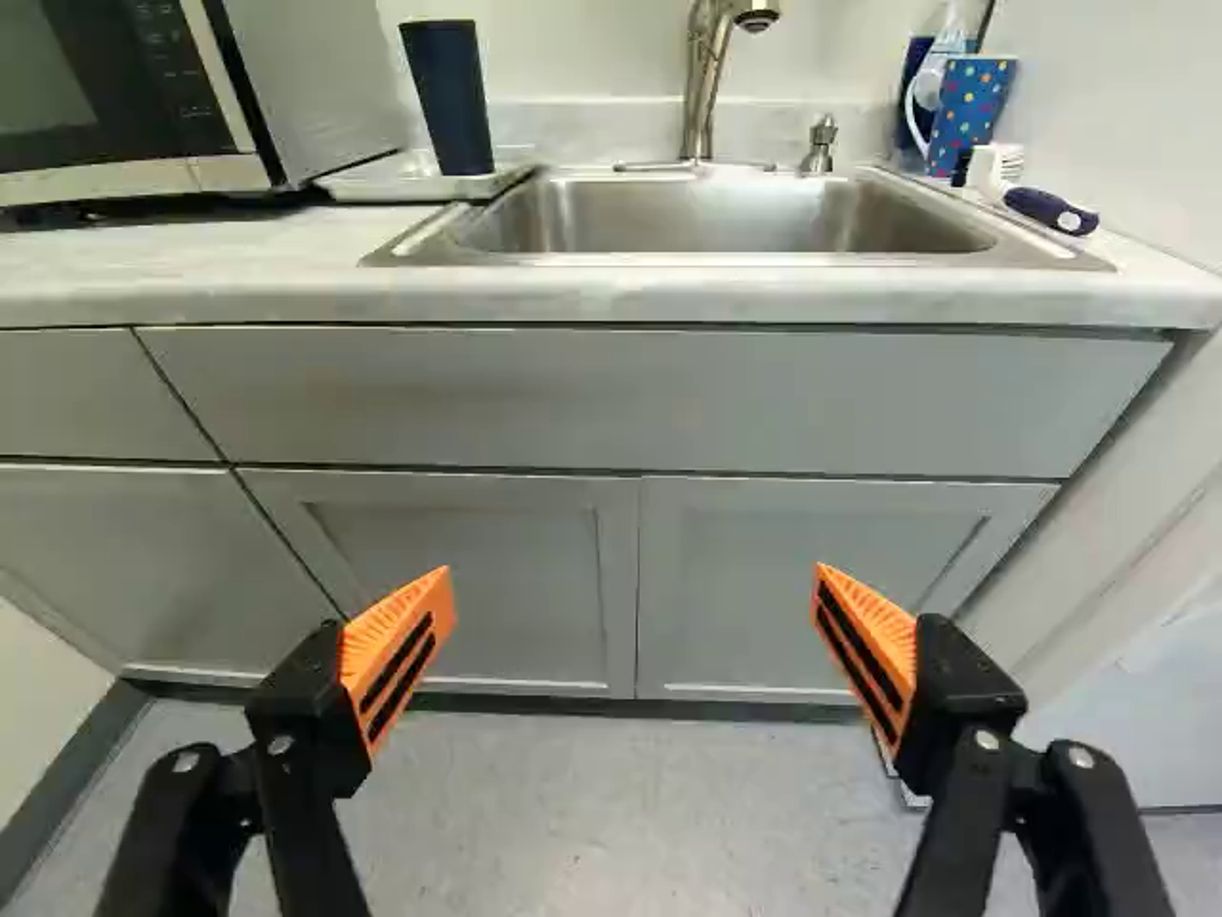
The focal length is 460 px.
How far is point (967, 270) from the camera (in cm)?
35.5
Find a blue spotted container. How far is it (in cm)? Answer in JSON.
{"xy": [978, 81], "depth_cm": 59.4}
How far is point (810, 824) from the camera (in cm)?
78.9
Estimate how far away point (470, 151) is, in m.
0.588
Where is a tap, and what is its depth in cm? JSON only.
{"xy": [697, 144], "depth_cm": 74.5}
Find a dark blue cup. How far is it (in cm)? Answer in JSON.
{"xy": [443, 48], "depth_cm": 50.9}
